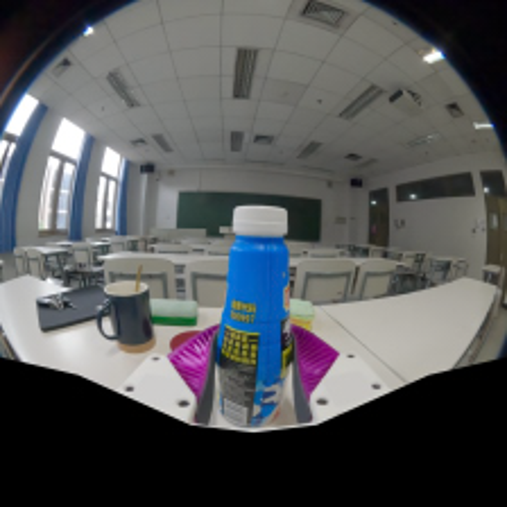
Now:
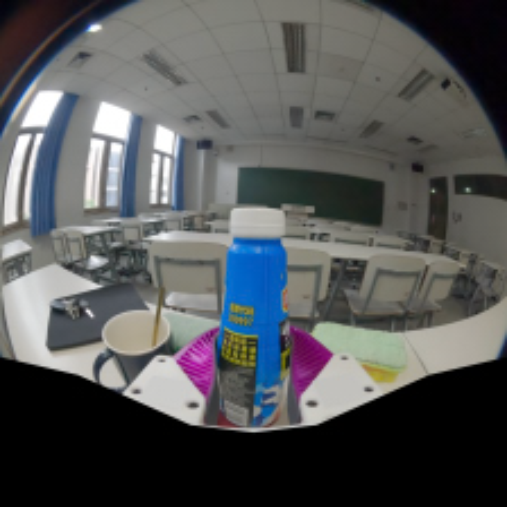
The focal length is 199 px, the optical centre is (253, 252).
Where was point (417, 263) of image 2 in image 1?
[347, 264]
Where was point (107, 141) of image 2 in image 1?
[62, 160]
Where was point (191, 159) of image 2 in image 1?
[134, 183]
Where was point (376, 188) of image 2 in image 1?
[314, 206]
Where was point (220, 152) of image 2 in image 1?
[162, 177]
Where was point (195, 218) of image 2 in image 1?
[138, 242]
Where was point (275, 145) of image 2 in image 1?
[214, 170]
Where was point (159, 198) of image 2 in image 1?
[104, 222]
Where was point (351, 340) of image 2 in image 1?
hidden
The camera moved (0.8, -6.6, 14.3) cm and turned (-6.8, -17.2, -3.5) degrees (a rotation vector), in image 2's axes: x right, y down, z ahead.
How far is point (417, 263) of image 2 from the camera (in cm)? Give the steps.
Same point in image 1: (347, 264)
Lens distortion: too large to triangulate
Depth ≈ 83.8 cm
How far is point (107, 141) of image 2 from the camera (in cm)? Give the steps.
Same point in image 1: (62, 160)
Lens distortion: too large to triangulate
Depth ≈ 262.3 cm
